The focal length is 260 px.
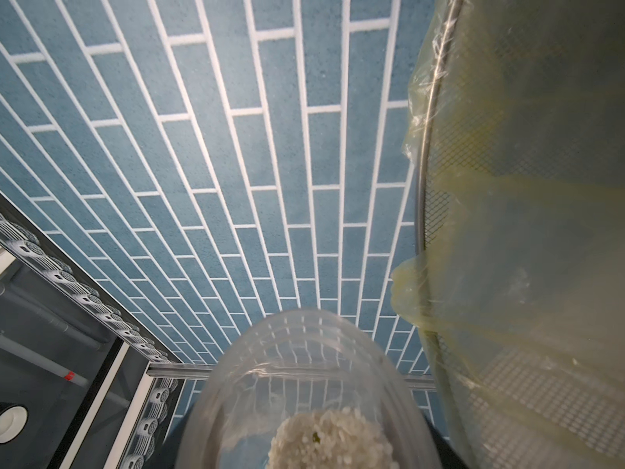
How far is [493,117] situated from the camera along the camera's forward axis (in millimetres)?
175

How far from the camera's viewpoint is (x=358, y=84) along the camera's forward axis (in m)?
0.263

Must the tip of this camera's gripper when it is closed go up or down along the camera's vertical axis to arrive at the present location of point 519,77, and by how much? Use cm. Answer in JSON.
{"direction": "up", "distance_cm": 13.8}

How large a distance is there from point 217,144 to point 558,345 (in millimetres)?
327

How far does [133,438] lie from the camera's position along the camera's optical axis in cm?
68.6

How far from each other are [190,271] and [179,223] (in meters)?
0.116

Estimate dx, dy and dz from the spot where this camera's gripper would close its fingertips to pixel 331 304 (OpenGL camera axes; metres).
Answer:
(0.042, -0.076, -0.428)

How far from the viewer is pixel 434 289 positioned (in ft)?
0.568

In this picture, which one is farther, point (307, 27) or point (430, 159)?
point (307, 27)

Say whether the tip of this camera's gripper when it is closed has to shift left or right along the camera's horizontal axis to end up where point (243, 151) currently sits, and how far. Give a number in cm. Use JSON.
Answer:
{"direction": "left", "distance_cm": 7.8}

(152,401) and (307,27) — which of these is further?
(152,401)

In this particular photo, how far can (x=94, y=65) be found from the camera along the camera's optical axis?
257mm

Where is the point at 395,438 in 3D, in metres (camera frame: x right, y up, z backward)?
(0.025, -0.057, -0.079)

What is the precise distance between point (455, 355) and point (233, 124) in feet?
0.927

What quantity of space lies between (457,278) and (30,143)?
48.6cm

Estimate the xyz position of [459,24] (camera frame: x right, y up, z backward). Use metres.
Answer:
(0.080, 0.107, -0.153)

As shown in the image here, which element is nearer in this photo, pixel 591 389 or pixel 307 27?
pixel 591 389

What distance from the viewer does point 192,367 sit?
0.784 meters

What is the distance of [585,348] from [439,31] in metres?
0.170

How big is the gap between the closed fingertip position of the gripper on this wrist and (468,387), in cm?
11.1

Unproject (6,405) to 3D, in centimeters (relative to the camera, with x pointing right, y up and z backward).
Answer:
(-158.3, -82.1, -122.9)

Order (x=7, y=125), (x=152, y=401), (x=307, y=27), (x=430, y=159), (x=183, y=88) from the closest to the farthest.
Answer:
(x=430, y=159)
(x=307, y=27)
(x=183, y=88)
(x=7, y=125)
(x=152, y=401)

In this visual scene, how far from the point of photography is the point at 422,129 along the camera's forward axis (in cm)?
18.7

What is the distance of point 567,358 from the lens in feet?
0.452

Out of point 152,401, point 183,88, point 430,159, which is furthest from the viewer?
point 152,401

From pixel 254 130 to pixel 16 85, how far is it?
26.1cm

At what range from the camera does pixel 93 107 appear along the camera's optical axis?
283 mm
